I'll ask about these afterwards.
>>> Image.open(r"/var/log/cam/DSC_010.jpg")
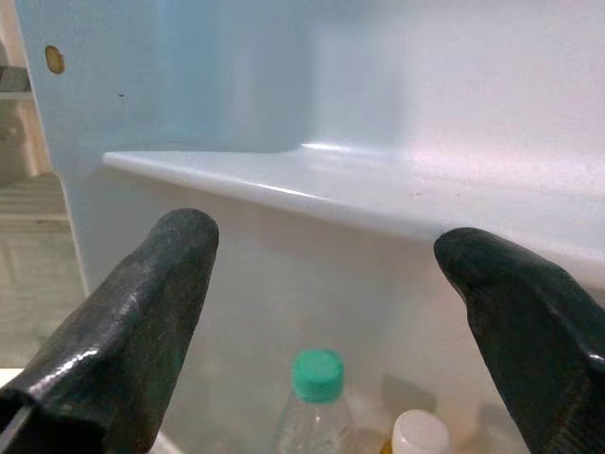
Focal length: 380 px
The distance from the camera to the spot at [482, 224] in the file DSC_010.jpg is 109 millimetres.
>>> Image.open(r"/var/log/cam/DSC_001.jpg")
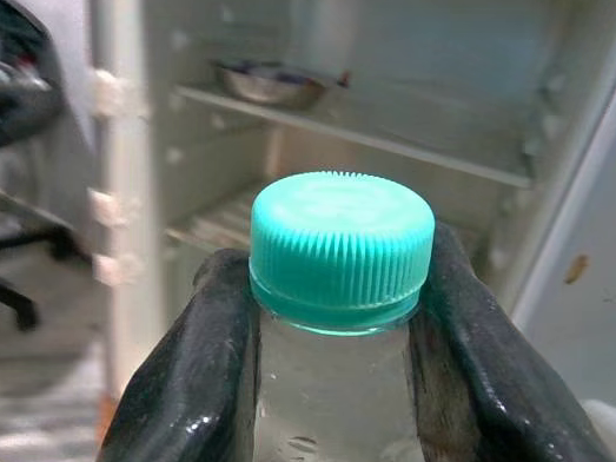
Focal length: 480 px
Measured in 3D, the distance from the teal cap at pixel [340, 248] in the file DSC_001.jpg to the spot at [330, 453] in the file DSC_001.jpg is 59 millimetres.
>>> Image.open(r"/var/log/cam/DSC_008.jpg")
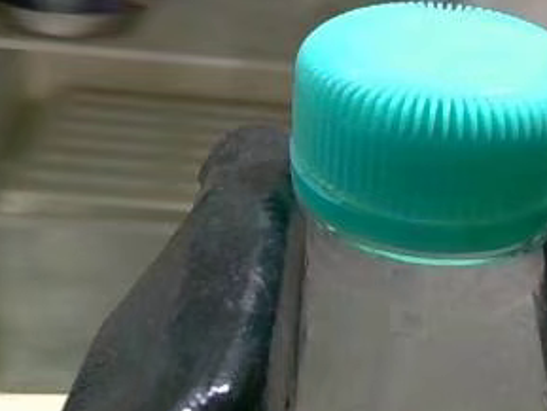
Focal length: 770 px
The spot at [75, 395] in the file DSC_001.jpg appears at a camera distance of 893 millimetres.
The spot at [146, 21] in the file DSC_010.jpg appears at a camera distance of 233 millimetres.
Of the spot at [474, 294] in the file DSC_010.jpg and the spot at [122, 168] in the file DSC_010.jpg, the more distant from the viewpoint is the spot at [122, 168] in the file DSC_010.jpg.
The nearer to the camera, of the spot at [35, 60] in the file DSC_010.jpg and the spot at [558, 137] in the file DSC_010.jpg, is the spot at [558, 137] in the file DSC_010.jpg.
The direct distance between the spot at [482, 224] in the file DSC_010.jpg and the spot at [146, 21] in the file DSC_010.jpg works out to 229 millimetres.
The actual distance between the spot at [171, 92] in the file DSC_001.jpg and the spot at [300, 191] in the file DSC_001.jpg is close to 491 millimetres.
